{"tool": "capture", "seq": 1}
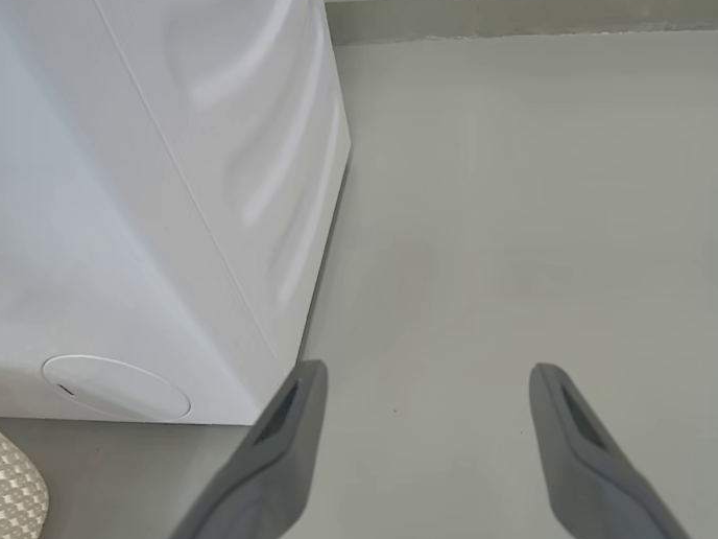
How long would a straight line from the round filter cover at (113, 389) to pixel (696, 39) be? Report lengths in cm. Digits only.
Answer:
84.5
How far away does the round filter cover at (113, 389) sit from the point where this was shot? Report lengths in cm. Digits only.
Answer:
39.0
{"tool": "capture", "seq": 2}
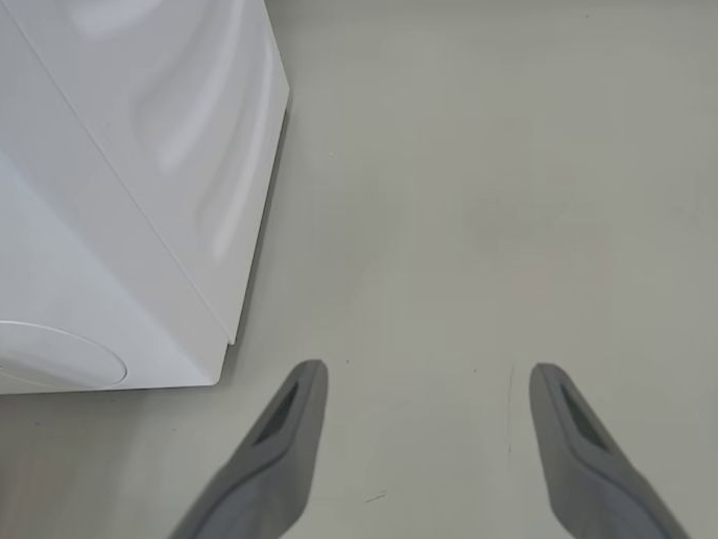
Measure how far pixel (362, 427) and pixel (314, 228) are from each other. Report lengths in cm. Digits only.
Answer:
20.3
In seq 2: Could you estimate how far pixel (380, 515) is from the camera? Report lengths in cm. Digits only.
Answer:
33.2
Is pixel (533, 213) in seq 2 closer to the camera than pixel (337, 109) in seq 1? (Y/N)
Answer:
Y.
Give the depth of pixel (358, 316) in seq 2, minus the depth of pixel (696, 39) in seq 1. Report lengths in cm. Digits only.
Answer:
-26.9
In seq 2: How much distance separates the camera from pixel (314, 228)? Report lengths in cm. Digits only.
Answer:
49.6
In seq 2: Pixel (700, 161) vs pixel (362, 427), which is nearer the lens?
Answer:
pixel (362, 427)
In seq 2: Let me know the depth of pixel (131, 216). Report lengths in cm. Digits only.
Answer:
30.1
